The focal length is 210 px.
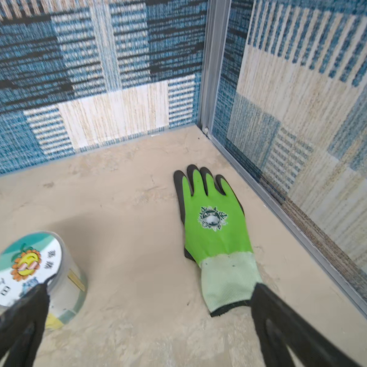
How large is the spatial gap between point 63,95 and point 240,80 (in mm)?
371

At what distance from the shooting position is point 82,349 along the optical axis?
229mm

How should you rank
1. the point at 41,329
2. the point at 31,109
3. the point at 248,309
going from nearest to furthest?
the point at 41,329
the point at 248,309
the point at 31,109

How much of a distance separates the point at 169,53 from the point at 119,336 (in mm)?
492

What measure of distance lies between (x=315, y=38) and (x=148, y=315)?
1.316 feet

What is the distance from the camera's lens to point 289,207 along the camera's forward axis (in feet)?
1.397

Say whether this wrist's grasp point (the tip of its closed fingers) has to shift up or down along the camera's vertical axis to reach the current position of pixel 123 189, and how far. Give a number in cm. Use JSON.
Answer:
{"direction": "up", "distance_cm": 3.8}

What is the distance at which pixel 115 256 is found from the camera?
11.99 inches

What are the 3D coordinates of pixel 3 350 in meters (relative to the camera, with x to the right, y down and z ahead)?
(-0.058, 0.051, 0.059)

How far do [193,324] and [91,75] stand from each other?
0.450 meters

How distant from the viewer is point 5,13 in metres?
0.292

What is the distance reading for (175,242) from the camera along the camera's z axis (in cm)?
33.0

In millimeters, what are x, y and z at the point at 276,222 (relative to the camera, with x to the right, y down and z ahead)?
(147, 59, 367)

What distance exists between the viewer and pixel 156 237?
13.04 inches

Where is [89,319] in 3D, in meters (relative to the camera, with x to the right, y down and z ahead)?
(-0.120, 0.162, 0.248)

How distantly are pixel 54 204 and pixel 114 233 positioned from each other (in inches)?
5.50

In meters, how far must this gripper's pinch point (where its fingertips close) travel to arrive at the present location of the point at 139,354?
0.198

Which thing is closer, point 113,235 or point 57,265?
point 57,265

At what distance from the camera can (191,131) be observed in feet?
1.739

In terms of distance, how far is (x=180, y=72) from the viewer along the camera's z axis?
489 millimetres

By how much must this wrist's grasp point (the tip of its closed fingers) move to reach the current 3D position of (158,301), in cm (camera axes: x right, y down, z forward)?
(-1.8, 9.6, 17.8)

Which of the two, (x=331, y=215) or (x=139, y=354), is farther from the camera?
(x=331, y=215)

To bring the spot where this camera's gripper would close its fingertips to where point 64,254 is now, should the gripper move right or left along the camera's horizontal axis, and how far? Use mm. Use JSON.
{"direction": "left", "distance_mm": 117}

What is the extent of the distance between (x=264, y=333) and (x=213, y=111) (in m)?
0.526

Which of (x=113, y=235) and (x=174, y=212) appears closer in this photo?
(x=113, y=235)

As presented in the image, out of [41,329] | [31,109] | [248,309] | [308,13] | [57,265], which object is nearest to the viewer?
[41,329]

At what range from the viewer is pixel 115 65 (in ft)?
1.364
